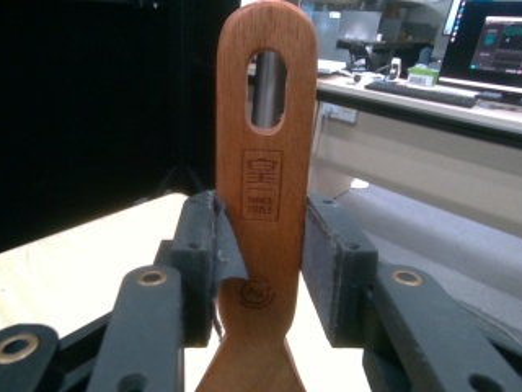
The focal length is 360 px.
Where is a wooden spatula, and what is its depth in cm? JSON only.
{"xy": [261, 155], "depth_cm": 8.9}
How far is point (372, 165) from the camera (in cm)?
131.2
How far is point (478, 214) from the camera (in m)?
1.132
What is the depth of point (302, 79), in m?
0.085
